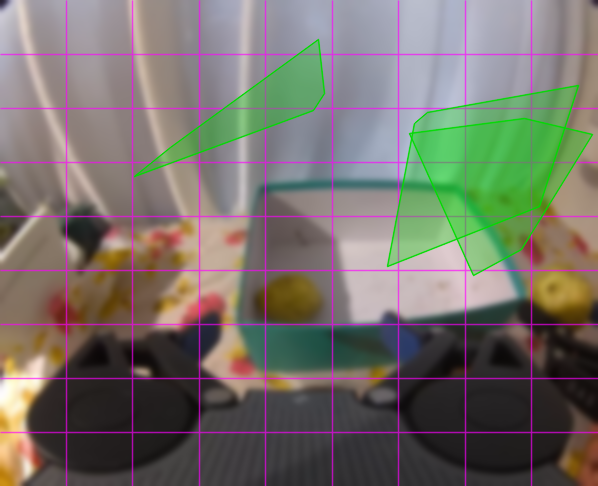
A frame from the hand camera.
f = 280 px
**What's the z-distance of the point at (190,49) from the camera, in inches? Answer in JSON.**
{"answer_in": 10.7}

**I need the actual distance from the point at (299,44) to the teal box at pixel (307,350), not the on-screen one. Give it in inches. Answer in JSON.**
{"answer_in": 14.1}

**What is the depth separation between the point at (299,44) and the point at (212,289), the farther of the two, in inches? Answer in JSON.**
{"answer_in": 3.2}

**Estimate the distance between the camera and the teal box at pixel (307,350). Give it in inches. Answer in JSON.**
{"answer_in": 9.4}

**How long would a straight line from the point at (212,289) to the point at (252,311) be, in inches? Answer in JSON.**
{"answer_in": 4.7}

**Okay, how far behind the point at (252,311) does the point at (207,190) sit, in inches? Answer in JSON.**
{"answer_in": 5.7}

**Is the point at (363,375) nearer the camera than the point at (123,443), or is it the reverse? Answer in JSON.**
{"answer": "point at (123,443)"}

